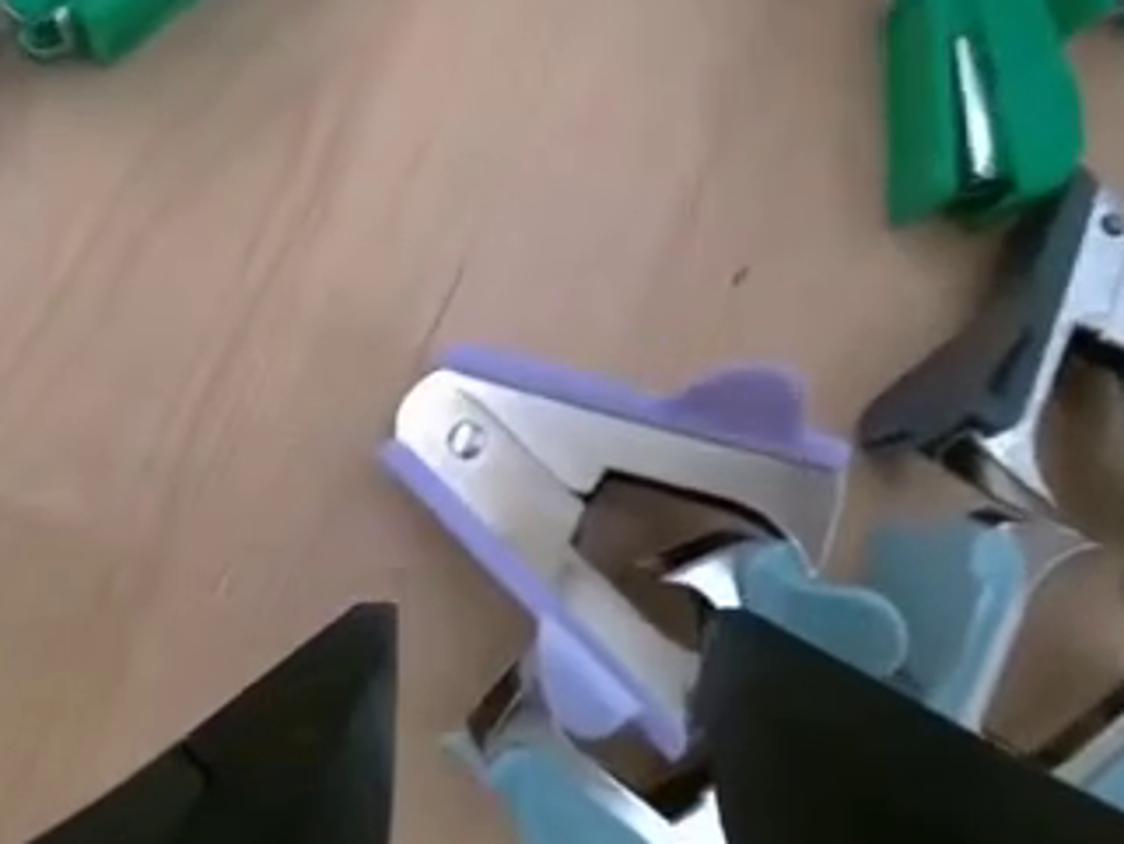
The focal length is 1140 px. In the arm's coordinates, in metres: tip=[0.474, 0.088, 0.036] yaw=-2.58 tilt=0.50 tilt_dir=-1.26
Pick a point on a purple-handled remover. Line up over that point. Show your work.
Purple-handled remover: at (533, 439)
Spot straight below the gripper: (525, 657)
Gap right in the image ≈ 0.001 m
Gap up in the image ≈ 0.026 m
Image right, in the arm's axes = (cos(yaw), sin(yaw)) = (cos(-2.58), sin(-2.58)) = (-0.846, -0.533)
Image up, in the arm's axes = (-sin(yaw), cos(yaw)) = (0.533, -0.846)
Move = gap right × image right + gap up × image up = 0.001 × (-0.846, -0.533) + 0.026 × (0.533, -0.846) = (0.013, -0.023) m
New position = tip + move = (0.474, 0.088) + (0.013, -0.023) = (0.487, 0.065) m
Distance to move = √(0.013² + (-0.023)²) = 0.026 m
Lined up already (within 0.02 m)? 0.026 ≥ 0.02, so no
